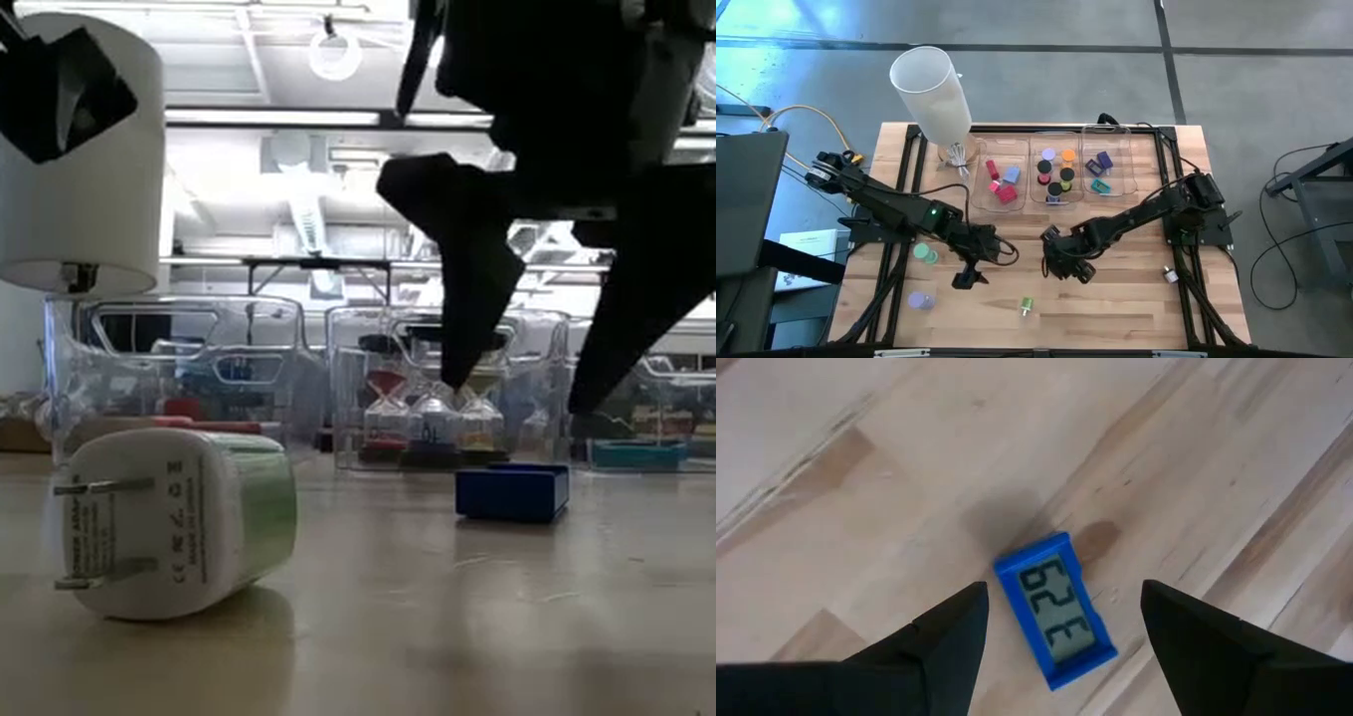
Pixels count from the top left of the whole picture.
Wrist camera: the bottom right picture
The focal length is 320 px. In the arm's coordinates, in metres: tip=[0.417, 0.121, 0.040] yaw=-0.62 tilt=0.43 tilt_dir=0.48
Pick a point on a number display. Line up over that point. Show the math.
Number display: at (1054, 610)
Spot straight below the gripper: (1050, 581)
Offset right in the image ≈ 0.002 m
Offset up in the image ≈ -0.012 m
Image right, in the arm's axes = (cos(yaw), sin(yaw)) = (cos(-0.62), sin(-0.62)) = (0.814, -0.581)
Image up, in the arm's axes = (-sin(yaw), cos(yaw)) = (0.581, 0.814)
Move = offset right × image right + offset up × image up = 0.002 × (0.814, -0.581) + (-0.012) × (0.581, 0.814) = (-0.005, -0.011) m
Target = tip + move = (0.417, 0.121) + (-0.005, -0.011) = (0.412, 0.110) m
Distance to move = √((-0.005)² + (-0.011)²) = 0.012 m
Already lined up (within 0.02 m)? 0.012 < 0.02, so yes
